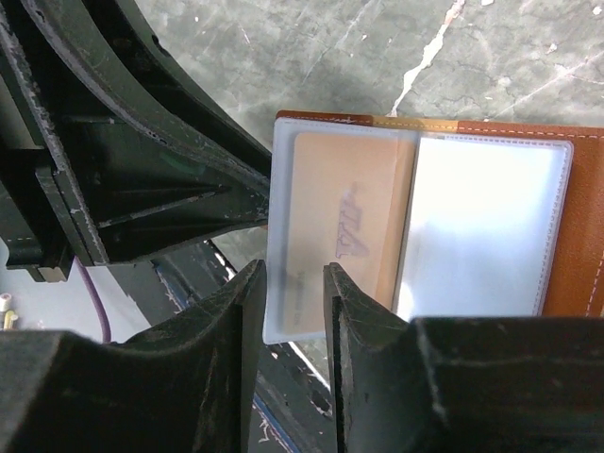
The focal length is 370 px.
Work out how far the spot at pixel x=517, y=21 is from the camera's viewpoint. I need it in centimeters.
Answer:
13.4 centimeters.
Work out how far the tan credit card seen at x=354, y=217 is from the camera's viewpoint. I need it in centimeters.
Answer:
15.5 centimeters.
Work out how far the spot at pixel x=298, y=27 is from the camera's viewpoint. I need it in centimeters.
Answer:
19.1 centimeters.
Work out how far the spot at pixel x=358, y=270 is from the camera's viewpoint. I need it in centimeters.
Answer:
16.1 centimeters.
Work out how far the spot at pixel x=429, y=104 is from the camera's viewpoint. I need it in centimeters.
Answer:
15.8 centimeters.
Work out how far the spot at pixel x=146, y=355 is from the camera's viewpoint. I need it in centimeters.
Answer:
4.2 centimeters.
